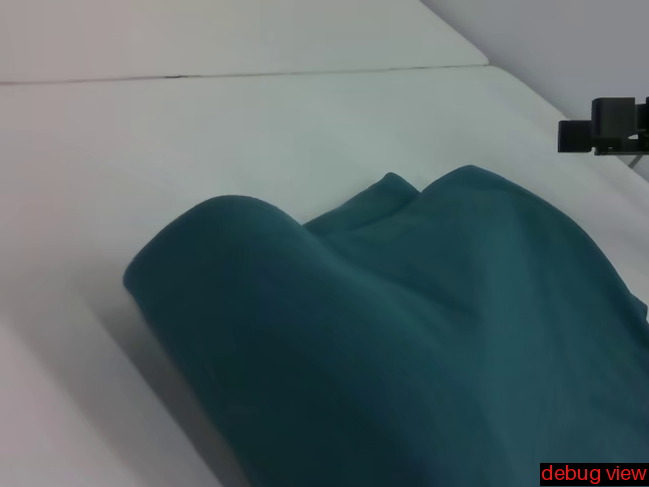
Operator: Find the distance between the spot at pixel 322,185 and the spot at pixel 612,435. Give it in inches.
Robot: 7.9
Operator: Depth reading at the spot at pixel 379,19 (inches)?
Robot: 25.6
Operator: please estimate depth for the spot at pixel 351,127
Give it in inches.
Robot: 17.4
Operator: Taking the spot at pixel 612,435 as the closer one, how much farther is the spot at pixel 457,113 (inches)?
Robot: 9.9
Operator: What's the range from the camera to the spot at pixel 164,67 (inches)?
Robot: 15.1
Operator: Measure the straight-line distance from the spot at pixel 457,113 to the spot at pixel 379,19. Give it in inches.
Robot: 6.5
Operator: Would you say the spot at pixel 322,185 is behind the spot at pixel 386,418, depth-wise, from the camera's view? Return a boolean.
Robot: true
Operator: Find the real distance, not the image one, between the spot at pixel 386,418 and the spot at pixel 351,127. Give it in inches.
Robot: 11.4
